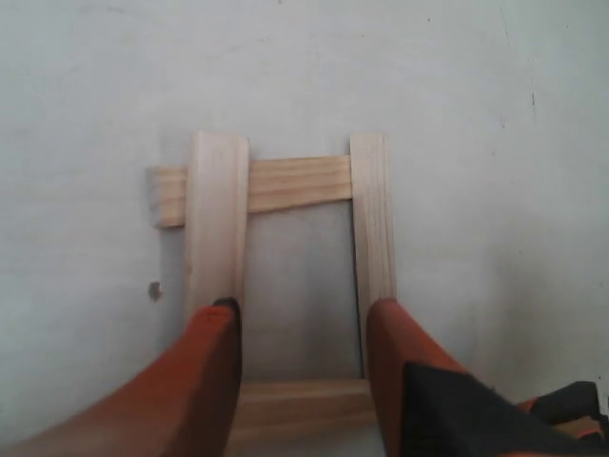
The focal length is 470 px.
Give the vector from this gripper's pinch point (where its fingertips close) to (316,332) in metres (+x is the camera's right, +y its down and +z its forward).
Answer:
(0.004, 0.016, 0.060)

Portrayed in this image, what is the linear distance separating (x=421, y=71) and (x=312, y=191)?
0.112m

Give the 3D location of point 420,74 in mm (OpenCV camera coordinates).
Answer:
(62, -71, 250)

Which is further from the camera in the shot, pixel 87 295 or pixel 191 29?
pixel 191 29

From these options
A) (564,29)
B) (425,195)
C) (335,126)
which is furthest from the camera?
(564,29)

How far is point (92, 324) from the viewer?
5.09 inches

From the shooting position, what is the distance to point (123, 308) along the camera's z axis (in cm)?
13.4

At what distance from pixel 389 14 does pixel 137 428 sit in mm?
223

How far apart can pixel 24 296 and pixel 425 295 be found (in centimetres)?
17.7

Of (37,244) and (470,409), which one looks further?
(37,244)

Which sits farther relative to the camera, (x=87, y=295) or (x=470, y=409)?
(x=87, y=295)

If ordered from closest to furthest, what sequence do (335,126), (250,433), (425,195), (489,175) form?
1. (250,433)
2. (335,126)
3. (425,195)
4. (489,175)

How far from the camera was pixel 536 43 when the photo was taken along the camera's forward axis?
36.2 centimetres

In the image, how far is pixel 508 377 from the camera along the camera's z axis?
0.931ft

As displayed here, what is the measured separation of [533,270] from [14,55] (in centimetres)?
31.6

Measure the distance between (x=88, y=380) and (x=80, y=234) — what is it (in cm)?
3.9

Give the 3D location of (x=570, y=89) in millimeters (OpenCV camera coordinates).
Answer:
(229, -101, 405)

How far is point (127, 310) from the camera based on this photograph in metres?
0.135

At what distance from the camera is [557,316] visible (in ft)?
1.118

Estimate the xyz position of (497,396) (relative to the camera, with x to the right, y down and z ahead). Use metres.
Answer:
(0.032, 0.031, 0.077)

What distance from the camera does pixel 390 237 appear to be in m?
0.210

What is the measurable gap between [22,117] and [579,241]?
0.399m

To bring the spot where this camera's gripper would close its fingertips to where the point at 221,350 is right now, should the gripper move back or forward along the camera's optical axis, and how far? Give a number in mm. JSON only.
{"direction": "back", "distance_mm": 26}

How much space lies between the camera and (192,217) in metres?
0.139

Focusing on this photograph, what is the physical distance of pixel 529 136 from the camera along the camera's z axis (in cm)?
33.7

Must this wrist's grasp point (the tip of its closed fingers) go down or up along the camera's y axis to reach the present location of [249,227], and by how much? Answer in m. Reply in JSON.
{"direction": "up", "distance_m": 0.025}

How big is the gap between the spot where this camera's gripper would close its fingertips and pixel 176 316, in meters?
0.048
